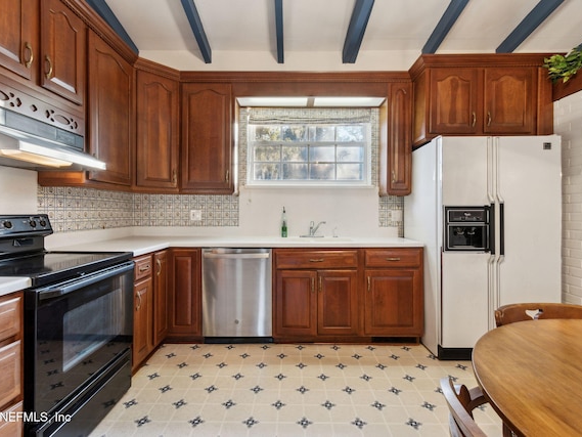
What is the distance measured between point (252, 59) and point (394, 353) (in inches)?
127

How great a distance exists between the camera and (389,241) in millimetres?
2851

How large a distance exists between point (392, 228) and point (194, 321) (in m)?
2.23

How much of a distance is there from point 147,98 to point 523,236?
3404mm

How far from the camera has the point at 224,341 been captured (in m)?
2.70

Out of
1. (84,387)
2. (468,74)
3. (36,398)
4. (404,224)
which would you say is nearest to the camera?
(36,398)

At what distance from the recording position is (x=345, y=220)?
331 cm

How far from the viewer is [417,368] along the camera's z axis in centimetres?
231

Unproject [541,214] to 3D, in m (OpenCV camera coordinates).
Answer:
(1.99, -0.03, 2.40)

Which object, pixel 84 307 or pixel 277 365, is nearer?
pixel 84 307

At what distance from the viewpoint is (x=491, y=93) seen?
2654 mm

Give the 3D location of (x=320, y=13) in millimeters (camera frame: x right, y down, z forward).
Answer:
(270, -1876, 2738)

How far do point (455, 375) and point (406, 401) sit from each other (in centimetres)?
57

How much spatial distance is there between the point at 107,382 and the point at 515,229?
121 inches

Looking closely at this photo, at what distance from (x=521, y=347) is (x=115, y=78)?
9.72 ft

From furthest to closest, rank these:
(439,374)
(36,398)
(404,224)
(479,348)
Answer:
(404,224) → (439,374) → (36,398) → (479,348)

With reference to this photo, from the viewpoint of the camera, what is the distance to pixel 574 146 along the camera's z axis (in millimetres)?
2428

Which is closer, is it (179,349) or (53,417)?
(53,417)

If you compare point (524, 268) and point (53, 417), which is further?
point (524, 268)

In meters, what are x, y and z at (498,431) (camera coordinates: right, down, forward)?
(1.14, 1.16, 1.65)

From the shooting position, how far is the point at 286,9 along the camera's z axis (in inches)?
106

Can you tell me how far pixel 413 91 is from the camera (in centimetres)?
293

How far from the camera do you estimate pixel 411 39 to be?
3111 mm
